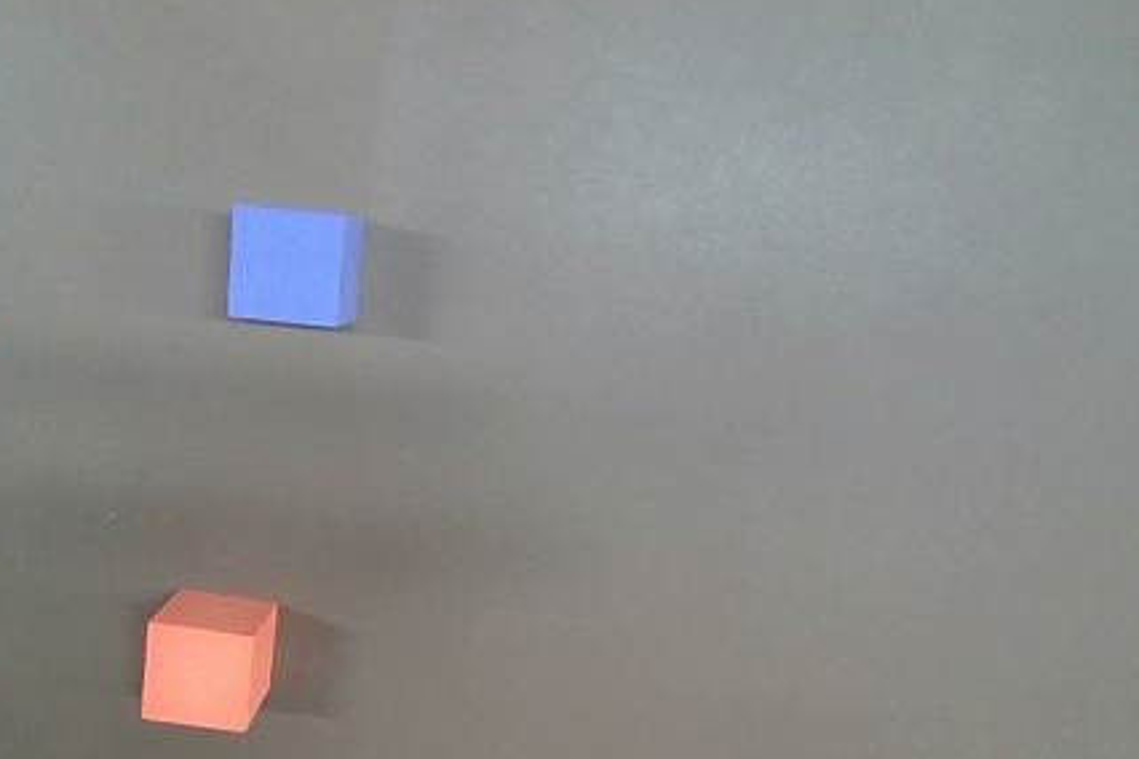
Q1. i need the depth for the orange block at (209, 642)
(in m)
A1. It's about 0.599 m away.

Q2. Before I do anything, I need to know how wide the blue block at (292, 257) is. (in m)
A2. Just about 0.068 m.

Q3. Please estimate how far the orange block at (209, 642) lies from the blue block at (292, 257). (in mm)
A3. Around 227 mm.

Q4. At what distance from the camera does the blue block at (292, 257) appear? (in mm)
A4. 554 mm, roughly.

